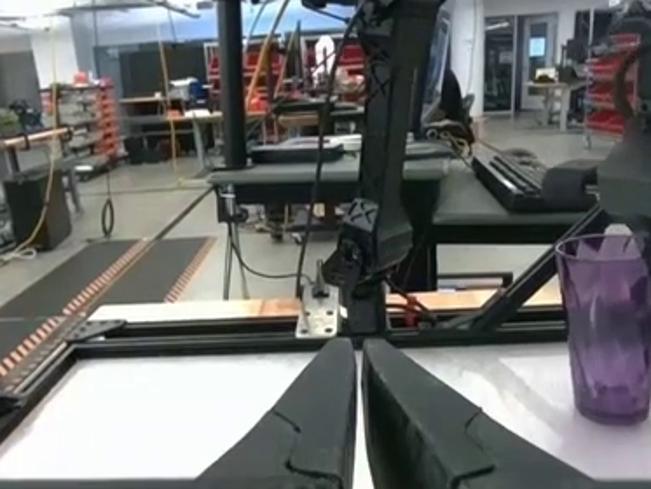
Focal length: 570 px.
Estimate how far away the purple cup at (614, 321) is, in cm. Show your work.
Actual span ≈ 17.6 cm
Endpoints: (604, 234), (627, 425)
Span in the image = sqrt((627 - 604)^2 + (425 - 234)^2) = 192 px
Distance from the camera = focal length * actual span / span in the image = 570 * 17.6 / 192 = 52.2 cm
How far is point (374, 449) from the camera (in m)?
0.09
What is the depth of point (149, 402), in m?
0.61
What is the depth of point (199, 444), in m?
0.54
